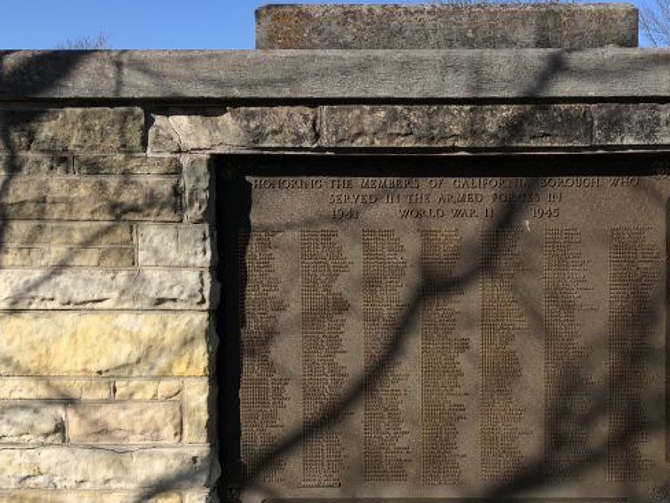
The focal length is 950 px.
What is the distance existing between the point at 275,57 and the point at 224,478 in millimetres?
1708

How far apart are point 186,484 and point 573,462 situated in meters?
1.57

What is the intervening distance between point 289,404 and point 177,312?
1.89 feet

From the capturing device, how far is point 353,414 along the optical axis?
388 centimetres

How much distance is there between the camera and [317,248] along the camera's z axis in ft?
12.9

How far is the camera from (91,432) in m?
3.92

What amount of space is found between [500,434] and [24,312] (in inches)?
77.6

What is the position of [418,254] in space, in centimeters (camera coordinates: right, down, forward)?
(34, 1, 386)

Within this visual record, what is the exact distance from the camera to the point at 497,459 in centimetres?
379

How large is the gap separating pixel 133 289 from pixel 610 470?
2057 millimetres

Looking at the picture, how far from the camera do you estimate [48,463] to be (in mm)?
3925

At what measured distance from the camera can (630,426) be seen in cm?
373

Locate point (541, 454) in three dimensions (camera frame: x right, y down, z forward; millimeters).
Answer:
(842, 826, 3767)

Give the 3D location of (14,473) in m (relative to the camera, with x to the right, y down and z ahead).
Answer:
(-1.28, 0.90, 3.94)

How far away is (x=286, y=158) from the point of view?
3.95m

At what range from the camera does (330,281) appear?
12.8ft

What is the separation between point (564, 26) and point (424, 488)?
2.01 metres

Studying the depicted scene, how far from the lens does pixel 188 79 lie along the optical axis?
387cm
